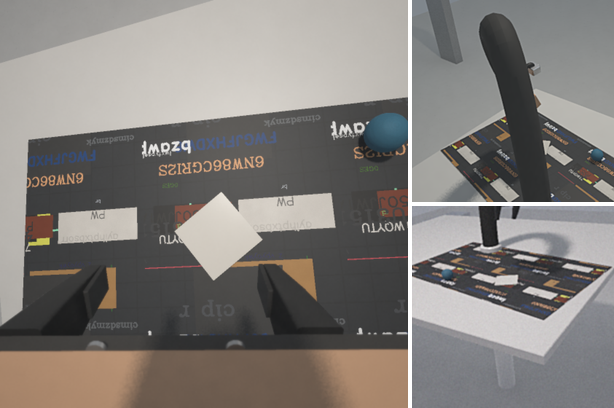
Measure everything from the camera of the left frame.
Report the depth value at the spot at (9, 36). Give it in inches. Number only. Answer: 51.9
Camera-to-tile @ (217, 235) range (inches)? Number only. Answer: 12.0
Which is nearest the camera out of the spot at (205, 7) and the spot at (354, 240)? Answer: spot at (354, 240)
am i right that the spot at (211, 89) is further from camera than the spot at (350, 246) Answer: Yes.
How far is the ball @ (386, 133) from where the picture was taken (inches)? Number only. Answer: 10.3
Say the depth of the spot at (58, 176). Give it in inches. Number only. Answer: 13.5
